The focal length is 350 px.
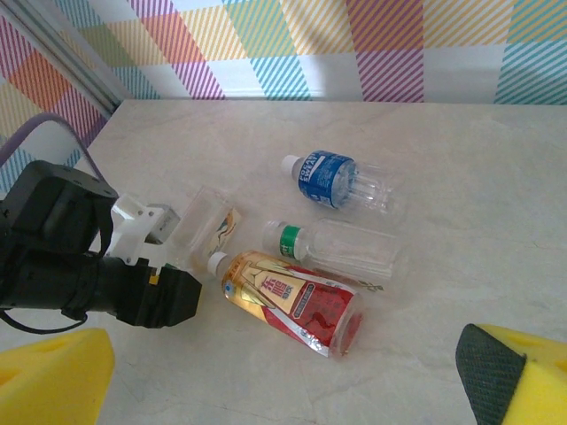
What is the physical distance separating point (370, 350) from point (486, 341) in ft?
0.940

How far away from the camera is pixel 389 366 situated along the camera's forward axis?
1.087 ft

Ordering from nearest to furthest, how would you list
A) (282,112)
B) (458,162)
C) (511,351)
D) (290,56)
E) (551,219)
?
(511,351), (551,219), (458,162), (290,56), (282,112)

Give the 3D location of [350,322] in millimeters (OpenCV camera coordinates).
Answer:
(65, 100, 319)

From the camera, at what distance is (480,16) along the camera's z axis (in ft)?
1.222

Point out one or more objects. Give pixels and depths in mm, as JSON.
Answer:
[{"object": "blue-labelled bottle", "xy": [332, 177], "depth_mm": 392}]

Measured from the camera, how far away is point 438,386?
12.18 inches

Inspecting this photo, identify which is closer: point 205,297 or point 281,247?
point 281,247

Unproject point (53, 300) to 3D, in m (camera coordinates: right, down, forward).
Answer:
(-0.197, 0.076, 0.301)

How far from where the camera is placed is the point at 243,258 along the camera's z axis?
377 mm

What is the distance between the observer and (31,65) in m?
0.672

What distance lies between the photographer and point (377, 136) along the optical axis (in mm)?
479

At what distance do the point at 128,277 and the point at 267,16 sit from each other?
381 millimetres

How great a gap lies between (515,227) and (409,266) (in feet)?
0.371

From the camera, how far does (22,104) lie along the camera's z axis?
2.195 feet

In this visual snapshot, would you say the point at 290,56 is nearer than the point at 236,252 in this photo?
No

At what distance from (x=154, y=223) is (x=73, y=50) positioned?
56.5 centimetres

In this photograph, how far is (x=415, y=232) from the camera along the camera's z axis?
1.280 ft
